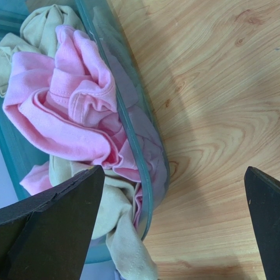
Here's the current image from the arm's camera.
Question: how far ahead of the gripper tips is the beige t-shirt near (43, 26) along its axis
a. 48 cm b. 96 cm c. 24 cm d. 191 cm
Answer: c. 24 cm

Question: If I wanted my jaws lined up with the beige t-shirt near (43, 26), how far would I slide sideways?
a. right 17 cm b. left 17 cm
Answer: b. left 17 cm

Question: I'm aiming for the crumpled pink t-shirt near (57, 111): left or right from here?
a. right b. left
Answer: b. left

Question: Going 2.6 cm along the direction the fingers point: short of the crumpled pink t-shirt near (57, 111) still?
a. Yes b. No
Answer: a. Yes

